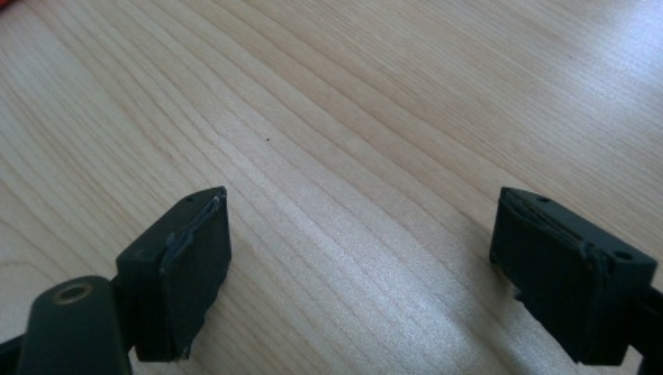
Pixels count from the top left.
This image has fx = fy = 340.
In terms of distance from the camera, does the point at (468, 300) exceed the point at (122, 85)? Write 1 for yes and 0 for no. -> 0
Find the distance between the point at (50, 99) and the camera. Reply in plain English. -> The camera is separated from the point at (50, 99) by 134 mm.
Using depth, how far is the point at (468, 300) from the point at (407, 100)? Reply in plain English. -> A string stretched from the point at (468, 300) to the point at (407, 100) would measure 76 mm.
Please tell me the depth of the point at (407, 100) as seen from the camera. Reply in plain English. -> The distance from the camera to the point at (407, 100) is 132 mm.
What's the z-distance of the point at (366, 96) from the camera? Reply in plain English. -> The range from the camera to the point at (366, 96) is 133 mm.
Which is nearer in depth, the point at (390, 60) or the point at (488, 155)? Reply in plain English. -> Of the point at (390, 60) and the point at (488, 155), the lower depth value goes to the point at (488, 155).
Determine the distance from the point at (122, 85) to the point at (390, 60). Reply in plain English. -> The distance from the point at (122, 85) to the point at (390, 60) is 111 mm.
